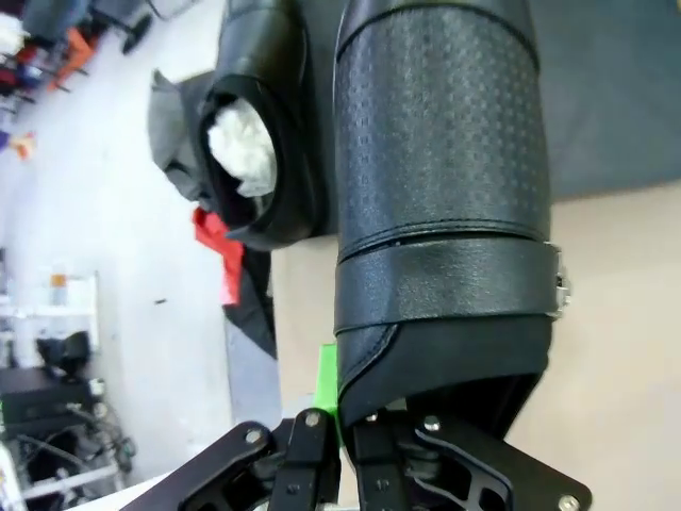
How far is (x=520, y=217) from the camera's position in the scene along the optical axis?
0.097 metres

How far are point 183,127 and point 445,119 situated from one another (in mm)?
768

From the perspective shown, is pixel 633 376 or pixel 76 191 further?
pixel 76 191

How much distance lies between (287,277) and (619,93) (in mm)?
377

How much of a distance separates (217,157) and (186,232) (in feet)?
5.296

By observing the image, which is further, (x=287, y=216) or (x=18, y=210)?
(x=18, y=210)

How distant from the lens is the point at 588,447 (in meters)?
0.285

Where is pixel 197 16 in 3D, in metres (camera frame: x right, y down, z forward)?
(-0.886, -1.501, 1.919)

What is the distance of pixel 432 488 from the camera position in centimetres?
9.0

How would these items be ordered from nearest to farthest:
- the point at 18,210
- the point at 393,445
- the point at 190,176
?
the point at 393,445
the point at 190,176
the point at 18,210

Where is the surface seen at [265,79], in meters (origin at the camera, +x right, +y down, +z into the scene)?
(-0.054, -0.129, 0.250)

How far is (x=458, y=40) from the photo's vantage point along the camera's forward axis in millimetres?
96

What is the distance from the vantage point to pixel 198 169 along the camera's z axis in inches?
31.01

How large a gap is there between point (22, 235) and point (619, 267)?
410.9 centimetres

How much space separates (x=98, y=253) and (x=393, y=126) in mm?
2527

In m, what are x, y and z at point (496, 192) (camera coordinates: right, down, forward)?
(0.041, -0.018, 0.095)

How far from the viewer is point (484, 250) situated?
0.093 metres

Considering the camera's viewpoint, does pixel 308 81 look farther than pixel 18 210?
No

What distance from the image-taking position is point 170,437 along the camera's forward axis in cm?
174.9

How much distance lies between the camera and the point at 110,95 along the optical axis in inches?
88.61

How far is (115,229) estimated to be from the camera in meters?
2.033

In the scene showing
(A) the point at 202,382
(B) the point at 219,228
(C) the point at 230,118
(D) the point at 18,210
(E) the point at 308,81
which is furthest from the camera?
(D) the point at 18,210

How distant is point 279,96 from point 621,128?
0.876 feet
